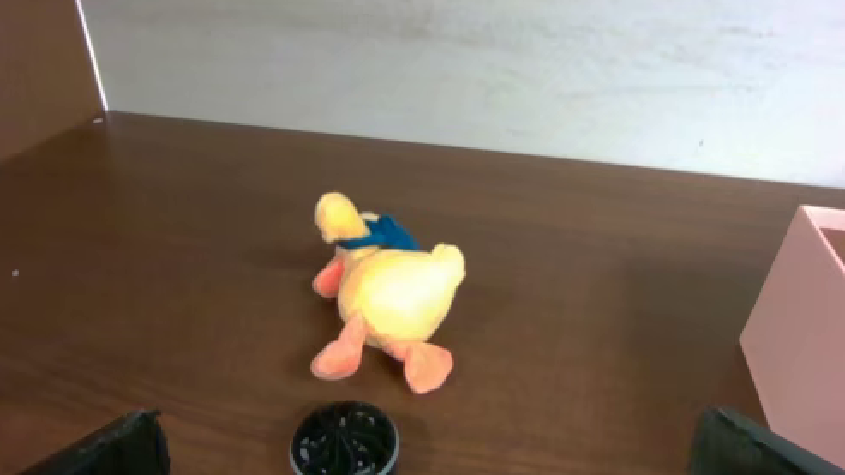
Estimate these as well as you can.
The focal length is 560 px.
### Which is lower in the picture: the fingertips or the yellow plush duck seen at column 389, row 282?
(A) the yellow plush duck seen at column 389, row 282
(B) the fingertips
(B) the fingertips

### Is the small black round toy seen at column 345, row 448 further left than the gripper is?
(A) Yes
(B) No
(A) Yes

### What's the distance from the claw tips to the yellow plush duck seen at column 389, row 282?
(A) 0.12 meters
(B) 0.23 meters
(B) 0.23 meters

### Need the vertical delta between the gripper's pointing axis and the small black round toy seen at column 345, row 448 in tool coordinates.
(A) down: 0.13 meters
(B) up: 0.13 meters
(A) down: 0.13 meters

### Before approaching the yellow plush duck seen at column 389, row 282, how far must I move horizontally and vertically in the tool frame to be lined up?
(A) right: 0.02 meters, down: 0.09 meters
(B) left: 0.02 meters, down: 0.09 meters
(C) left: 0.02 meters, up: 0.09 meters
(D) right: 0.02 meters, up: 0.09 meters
(B) left: 0.02 meters, down: 0.09 meters

